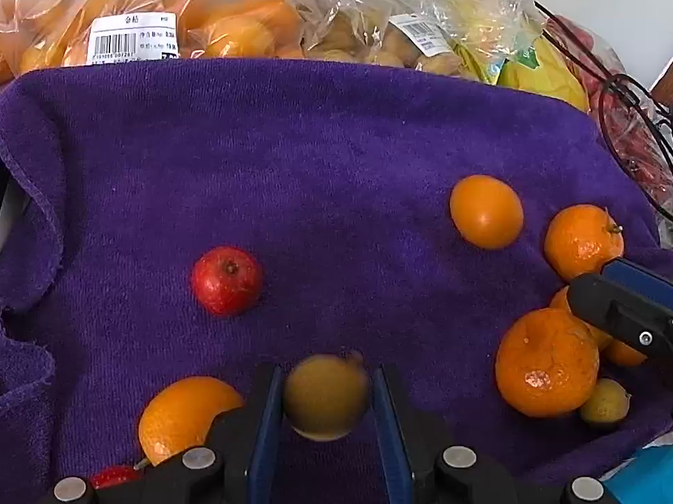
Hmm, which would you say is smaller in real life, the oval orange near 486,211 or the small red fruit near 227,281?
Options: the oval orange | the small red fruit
the small red fruit
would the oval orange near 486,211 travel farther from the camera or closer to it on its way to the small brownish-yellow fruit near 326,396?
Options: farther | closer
closer
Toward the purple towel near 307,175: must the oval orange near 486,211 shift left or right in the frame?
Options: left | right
left
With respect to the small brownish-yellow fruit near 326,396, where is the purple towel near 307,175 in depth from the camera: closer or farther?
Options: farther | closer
farther
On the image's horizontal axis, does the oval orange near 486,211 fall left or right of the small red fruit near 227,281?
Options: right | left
right
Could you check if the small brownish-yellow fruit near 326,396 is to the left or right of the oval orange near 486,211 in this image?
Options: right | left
left
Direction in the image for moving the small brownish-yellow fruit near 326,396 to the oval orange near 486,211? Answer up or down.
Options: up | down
up
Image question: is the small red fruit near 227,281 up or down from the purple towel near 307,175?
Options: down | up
down
